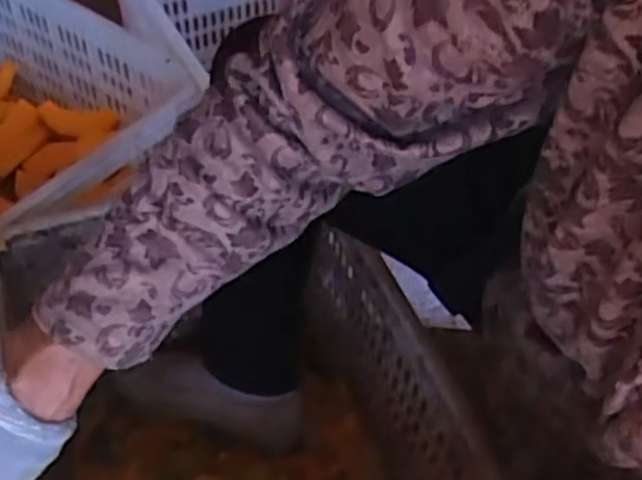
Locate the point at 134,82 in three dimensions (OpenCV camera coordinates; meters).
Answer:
(-0.267, -0.226, 1.091)

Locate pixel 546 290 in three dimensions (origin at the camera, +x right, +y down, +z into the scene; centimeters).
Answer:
(10.3, 2.3, 36.4)

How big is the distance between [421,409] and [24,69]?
960mm

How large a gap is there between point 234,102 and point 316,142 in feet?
0.158

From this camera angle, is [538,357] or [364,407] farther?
[364,407]

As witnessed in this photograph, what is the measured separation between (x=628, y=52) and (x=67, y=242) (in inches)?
26.71

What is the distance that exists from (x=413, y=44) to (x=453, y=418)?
1.380 feet

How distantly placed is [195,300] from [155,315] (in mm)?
25

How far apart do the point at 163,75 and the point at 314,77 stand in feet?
2.294

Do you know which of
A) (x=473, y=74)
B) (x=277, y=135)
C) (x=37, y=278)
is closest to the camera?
(x=473, y=74)

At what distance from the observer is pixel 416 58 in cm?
32.2

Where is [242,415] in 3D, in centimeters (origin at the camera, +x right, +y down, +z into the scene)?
(-9.1, 20.2, 89.8)

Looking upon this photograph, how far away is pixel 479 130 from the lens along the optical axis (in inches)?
14.46

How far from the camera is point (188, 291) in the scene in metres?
0.409

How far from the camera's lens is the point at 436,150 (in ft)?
1.212

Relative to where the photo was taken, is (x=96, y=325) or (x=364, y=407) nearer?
(x=96, y=325)

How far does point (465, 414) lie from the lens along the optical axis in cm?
64.6

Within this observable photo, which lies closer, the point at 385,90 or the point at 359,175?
the point at 385,90

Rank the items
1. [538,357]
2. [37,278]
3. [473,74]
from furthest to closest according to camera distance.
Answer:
[37,278], [538,357], [473,74]

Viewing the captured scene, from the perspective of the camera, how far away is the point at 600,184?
11.22 inches

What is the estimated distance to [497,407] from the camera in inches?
21.64

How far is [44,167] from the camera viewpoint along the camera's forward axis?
110.3cm

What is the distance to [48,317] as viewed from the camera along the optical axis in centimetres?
39.1
